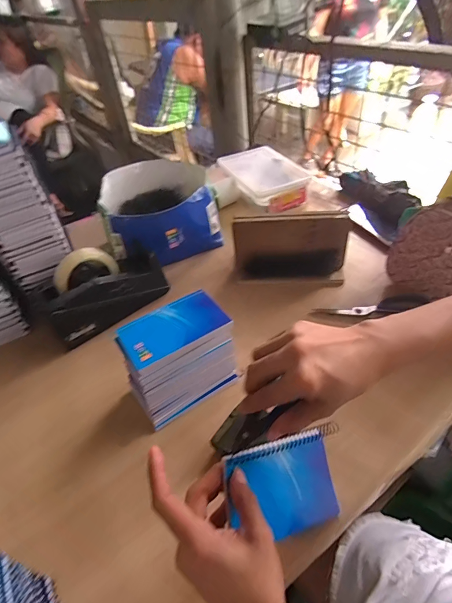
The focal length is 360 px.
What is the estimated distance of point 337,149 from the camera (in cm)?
92.7

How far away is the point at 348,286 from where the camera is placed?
654 mm

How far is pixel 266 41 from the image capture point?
946mm

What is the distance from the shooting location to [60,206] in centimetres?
244.8

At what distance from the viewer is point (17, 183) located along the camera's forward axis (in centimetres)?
52.1

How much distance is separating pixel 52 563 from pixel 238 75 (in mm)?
1172

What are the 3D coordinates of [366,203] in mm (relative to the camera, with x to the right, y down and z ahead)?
(349, -241, 881)

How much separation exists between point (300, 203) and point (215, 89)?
0.497m

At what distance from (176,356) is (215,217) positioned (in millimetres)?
378

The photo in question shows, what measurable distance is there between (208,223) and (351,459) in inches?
19.46

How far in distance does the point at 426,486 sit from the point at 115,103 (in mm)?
2210

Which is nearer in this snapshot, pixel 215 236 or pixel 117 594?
pixel 117 594

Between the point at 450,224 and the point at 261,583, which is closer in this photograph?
the point at 261,583

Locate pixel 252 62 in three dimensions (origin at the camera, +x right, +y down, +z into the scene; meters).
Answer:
(0.078, -0.695, 1.037)

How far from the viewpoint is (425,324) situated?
1.045 feet

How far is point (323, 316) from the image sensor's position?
23.72 inches

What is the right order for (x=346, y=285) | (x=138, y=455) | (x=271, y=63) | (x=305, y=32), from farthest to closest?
1. (x=271, y=63)
2. (x=305, y=32)
3. (x=346, y=285)
4. (x=138, y=455)

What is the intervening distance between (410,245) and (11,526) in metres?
0.652

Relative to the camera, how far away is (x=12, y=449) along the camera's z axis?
48.1cm

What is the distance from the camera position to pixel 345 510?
0.389 meters

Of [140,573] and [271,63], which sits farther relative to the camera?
[271,63]

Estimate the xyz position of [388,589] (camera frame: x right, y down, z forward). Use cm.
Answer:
(20.0, 35.5, 43.8)

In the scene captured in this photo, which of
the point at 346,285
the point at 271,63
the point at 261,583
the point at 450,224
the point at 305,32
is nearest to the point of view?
the point at 261,583
